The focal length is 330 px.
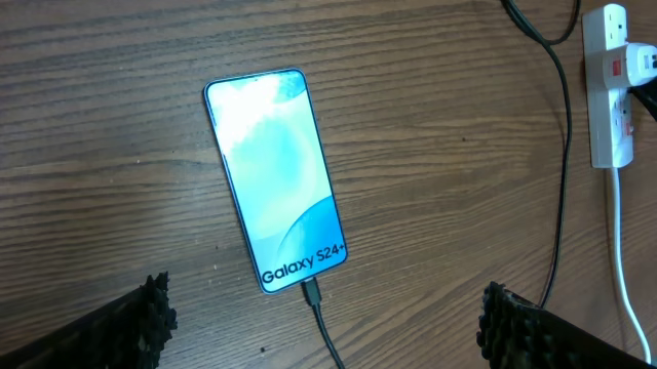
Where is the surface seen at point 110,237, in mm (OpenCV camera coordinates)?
(-139, 33, 209)

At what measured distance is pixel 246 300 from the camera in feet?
0.818

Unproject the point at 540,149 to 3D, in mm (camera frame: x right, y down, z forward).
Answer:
(255, -44, 400)

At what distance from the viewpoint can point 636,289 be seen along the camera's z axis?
0.523m

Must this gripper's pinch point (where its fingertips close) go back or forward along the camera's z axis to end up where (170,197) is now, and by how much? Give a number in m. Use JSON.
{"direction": "forward", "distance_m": 0.128}

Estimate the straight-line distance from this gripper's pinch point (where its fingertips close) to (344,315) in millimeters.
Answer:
208

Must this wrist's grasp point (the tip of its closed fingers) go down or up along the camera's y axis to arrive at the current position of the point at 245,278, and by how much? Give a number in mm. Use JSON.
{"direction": "down", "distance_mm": 36}

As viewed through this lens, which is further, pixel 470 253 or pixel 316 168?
pixel 470 253

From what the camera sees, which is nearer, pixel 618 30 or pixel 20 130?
pixel 20 130

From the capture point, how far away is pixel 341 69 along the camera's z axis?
27.7 centimetres

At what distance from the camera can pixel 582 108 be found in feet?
1.433

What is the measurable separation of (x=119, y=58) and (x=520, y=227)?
0.421 m

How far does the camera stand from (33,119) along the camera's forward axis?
0.190 m

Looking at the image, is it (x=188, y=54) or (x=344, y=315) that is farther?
(x=344, y=315)

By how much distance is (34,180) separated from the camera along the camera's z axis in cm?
19.2

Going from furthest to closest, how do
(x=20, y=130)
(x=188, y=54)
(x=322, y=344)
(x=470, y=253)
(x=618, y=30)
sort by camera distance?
(x=618, y=30)
(x=470, y=253)
(x=322, y=344)
(x=188, y=54)
(x=20, y=130)

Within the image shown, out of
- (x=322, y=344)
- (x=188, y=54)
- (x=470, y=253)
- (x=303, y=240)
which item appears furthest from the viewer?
(x=470, y=253)

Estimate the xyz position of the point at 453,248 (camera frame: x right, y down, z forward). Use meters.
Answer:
(0.127, 0.065, 0.342)

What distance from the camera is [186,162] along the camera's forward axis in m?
0.227

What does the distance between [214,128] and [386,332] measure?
0.767 feet

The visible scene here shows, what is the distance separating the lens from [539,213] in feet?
1.325

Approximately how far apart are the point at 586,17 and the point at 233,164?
484mm

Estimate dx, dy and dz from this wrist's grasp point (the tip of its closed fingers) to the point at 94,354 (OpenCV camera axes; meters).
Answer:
(-0.048, 0.001, -0.027)

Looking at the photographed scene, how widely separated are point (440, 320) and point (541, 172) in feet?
0.723

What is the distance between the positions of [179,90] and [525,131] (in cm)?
36.7

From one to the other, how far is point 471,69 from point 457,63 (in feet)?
0.068

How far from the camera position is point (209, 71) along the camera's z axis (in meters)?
0.232
